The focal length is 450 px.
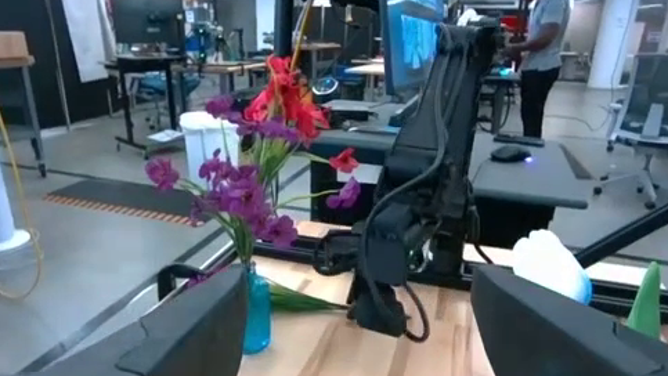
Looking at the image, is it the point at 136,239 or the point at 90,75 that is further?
the point at 90,75

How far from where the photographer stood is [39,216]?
3.007 meters

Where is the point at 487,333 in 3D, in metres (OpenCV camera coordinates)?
(0.034, 0.032, 0.097)

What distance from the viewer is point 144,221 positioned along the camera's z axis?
9.785 feet

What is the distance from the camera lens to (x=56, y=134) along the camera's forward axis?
497.6cm

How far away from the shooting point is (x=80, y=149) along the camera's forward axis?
177.86 inches

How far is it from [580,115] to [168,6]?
4.324 meters

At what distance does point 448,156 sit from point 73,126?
571.8 cm

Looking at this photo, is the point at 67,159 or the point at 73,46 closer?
the point at 67,159

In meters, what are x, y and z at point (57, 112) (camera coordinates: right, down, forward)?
(-3.073, -0.836, 4.887)

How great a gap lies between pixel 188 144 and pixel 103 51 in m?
3.008

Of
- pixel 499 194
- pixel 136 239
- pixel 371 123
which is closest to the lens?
pixel 499 194

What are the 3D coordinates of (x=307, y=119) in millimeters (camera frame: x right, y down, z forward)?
(-33, -84, 557)

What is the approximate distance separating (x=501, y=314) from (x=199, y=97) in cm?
544.9

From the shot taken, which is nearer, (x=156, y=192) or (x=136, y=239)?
(x=136, y=239)

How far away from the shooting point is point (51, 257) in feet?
8.150

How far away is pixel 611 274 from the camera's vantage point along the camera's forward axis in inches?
30.53

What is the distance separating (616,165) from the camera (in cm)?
411.6

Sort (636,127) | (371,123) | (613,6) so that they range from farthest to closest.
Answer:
1. (613,6)
2. (636,127)
3. (371,123)

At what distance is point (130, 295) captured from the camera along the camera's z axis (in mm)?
2160

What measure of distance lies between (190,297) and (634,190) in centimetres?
452.4

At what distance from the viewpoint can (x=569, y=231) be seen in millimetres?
3016

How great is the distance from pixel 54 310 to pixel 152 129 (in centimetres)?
327.6
